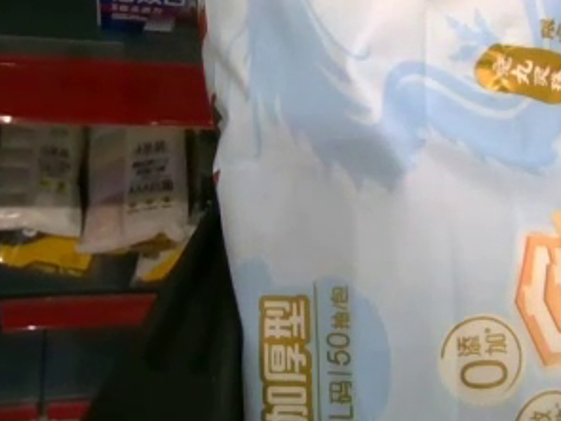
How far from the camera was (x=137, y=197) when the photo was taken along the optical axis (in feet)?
2.31

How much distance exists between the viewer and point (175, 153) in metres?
0.73

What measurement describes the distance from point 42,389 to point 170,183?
0.53 metres

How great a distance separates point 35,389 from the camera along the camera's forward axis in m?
1.04

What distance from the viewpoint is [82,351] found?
1070mm

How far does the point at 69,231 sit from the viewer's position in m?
0.71

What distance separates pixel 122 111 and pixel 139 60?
0.03 metres

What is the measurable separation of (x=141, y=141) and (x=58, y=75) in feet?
1.27

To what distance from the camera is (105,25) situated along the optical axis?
359 millimetres

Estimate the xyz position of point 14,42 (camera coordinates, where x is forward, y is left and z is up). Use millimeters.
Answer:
(347, 142, 89)

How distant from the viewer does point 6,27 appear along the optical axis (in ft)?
1.15

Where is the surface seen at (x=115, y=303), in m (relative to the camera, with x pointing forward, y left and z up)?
(0.734, 0.189, -0.108)

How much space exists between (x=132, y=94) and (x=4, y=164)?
426mm

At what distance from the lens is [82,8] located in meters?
0.36

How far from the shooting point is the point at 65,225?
0.71 m

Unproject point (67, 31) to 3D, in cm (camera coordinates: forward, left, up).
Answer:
(35.6, 11.7, 9.8)
